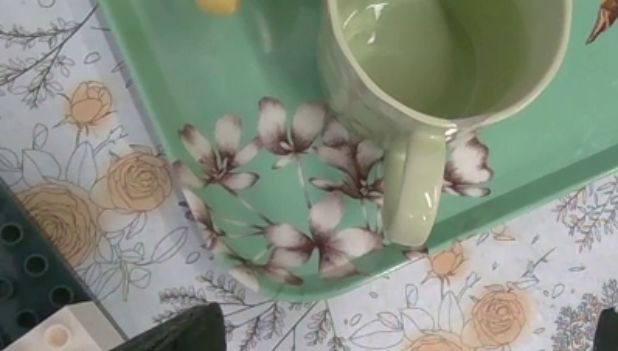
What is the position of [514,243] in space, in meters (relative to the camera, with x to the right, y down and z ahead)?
(0.101, 0.033, 0.315)

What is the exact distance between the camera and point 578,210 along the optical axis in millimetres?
319

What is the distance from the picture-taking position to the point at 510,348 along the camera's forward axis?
0.308m

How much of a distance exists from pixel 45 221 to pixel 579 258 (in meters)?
0.247

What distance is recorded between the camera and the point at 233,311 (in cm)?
30.4

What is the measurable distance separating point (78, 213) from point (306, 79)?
11.5cm

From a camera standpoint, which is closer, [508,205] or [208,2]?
[208,2]

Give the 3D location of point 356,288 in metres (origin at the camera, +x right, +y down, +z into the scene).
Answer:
(0.022, 0.052, 0.308)

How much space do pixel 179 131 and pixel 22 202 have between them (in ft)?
0.237

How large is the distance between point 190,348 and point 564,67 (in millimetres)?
259

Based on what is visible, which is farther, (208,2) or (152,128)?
(152,128)

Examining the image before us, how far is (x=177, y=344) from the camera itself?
0.125m

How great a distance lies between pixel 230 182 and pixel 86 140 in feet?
0.209

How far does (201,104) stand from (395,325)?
5.23 inches

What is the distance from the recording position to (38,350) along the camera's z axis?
25.0 cm

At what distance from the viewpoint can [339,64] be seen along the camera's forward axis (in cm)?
24.3

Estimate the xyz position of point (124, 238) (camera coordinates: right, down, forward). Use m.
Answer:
(-0.079, 0.028, 0.306)

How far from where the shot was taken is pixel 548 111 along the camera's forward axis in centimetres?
32.0

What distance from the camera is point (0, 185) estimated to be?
297mm

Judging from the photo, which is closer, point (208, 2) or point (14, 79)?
point (208, 2)

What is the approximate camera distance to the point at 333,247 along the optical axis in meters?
0.307
